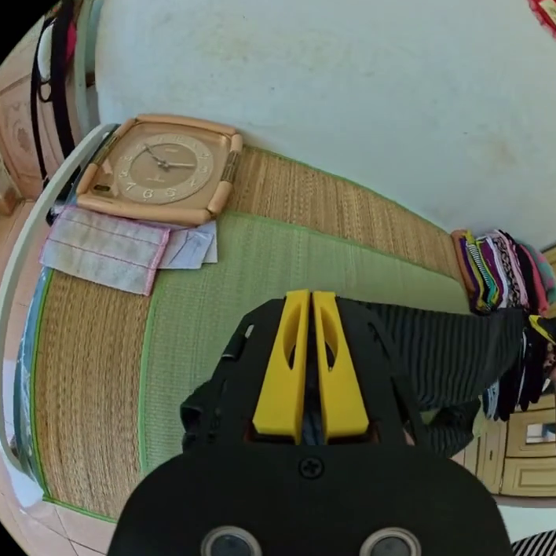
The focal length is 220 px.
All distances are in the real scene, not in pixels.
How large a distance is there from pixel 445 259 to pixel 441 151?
18.69 inches

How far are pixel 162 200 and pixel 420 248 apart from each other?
83.1 centimetres

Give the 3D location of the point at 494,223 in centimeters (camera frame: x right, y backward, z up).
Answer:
(105.0, -73.8, 31.4)

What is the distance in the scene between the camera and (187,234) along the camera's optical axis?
442 millimetres

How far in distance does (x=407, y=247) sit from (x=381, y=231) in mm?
132

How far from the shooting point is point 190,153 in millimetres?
487

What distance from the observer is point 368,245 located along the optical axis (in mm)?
611

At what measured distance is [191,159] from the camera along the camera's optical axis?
0.482 m

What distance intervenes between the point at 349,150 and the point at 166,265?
58.2 centimetres

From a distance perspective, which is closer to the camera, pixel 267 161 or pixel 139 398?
pixel 139 398

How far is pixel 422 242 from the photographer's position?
739 millimetres

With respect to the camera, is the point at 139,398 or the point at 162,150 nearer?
the point at 139,398

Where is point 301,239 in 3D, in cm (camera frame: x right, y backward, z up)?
(5.7, -53.4, 9.6)

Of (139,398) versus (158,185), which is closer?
(139,398)

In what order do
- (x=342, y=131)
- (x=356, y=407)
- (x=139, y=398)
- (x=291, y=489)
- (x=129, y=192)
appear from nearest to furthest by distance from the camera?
(x=291, y=489) → (x=356, y=407) → (x=139, y=398) → (x=129, y=192) → (x=342, y=131)

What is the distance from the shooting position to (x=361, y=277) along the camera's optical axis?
55.5cm

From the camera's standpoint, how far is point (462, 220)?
77.9 centimetres

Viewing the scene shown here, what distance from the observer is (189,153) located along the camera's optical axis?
1.595 feet

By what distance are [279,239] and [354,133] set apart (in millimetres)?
380

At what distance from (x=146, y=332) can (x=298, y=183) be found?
52.7 cm

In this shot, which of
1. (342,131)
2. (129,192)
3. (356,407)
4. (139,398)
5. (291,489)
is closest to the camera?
(291,489)

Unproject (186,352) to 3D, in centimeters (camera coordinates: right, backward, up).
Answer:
(-16.4, -36.0, -12.5)

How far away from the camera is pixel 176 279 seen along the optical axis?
40.3cm
